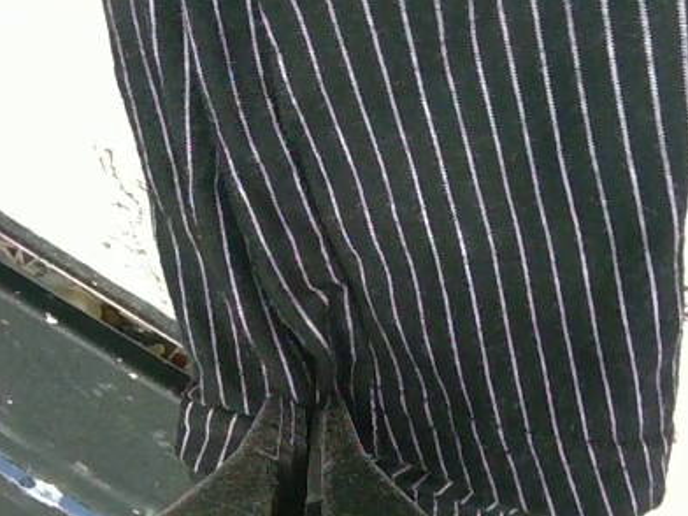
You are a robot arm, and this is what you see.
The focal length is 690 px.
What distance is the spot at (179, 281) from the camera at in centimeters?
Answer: 13.7 cm
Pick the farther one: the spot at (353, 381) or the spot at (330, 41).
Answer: the spot at (353, 381)
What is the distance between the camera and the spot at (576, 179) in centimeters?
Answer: 11.3 cm
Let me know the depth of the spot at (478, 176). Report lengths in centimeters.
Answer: 11.6 cm
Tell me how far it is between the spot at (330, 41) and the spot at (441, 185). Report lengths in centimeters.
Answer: 2.9 cm
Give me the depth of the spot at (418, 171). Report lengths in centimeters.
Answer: 11.8 cm
